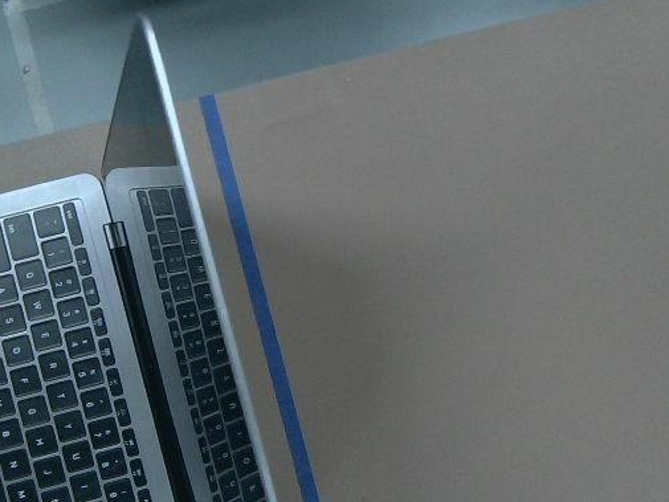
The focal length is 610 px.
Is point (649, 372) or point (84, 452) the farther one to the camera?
point (649, 372)

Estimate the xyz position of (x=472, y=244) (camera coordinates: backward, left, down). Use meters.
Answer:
(-0.394, -0.087, -0.004)

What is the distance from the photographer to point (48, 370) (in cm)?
35.3

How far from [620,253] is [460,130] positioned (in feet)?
0.421

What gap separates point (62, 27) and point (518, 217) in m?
1.082

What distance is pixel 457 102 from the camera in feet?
1.300

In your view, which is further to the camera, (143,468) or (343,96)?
(343,96)

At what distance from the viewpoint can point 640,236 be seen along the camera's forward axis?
1.317 ft

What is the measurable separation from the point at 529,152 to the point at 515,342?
120mm

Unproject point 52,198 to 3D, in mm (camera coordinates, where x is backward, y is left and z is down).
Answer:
(-362, 169, -32)

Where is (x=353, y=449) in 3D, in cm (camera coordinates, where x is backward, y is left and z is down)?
(-38.3, -1.2, 12.5)

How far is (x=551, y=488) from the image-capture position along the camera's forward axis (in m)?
0.392

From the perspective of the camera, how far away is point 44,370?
35.3cm

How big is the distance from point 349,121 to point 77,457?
263mm

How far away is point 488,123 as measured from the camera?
397 mm

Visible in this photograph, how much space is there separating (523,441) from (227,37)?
3.369 feet

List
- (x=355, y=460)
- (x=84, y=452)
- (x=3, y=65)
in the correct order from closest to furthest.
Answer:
(x=84, y=452)
(x=355, y=460)
(x=3, y=65)

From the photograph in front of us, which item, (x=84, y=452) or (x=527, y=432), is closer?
(x=84, y=452)

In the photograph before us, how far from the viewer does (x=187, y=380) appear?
0.373 m

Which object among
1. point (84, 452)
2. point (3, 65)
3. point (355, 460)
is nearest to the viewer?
point (84, 452)

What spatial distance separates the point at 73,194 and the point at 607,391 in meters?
0.354

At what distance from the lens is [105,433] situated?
1.168ft

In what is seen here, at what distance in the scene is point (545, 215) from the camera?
398mm
